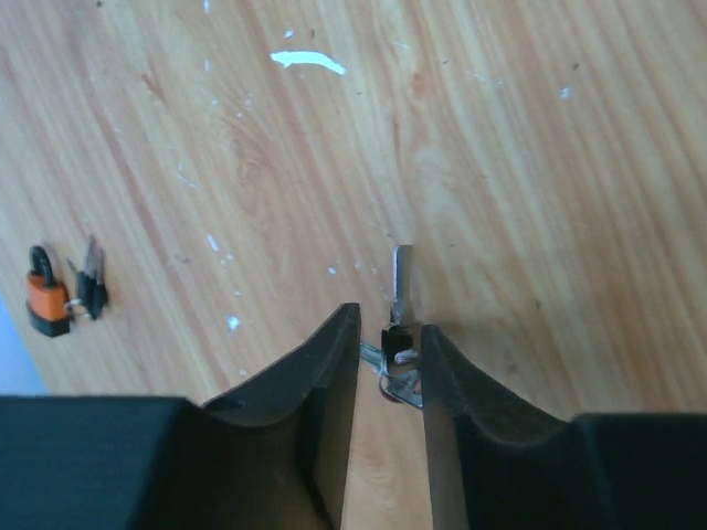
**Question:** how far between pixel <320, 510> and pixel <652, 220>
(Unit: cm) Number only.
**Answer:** 9.2

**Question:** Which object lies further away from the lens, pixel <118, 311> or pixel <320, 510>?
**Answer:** pixel <118, 311>

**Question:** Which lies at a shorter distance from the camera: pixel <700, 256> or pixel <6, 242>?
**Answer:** pixel <700, 256>

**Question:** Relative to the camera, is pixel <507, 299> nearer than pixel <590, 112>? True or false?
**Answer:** False

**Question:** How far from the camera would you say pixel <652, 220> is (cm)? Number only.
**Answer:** 10.3

